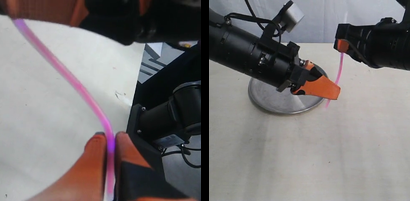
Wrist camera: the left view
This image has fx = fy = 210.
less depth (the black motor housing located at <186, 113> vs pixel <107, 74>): The black motor housing located at <186, 113>
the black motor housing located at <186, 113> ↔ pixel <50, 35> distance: 34 cm
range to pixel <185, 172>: 207 cm
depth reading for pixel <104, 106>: 48 cm
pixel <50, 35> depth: 47 cm
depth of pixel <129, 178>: 7 cm
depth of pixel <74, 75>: 46 cm
